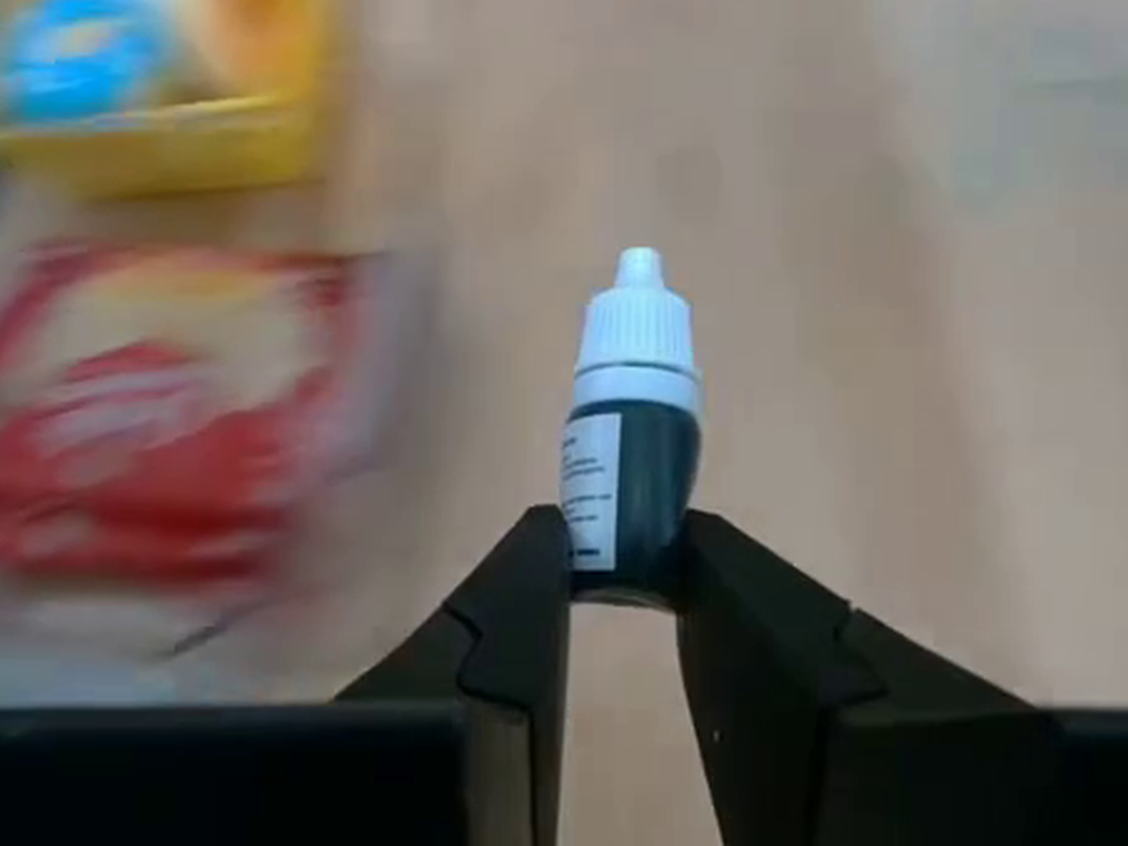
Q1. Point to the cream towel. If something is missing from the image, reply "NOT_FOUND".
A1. NOT_FOUND

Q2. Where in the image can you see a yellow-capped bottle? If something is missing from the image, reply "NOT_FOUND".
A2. NOT_FOUND

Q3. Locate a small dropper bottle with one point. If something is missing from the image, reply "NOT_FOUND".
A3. (627, 447)

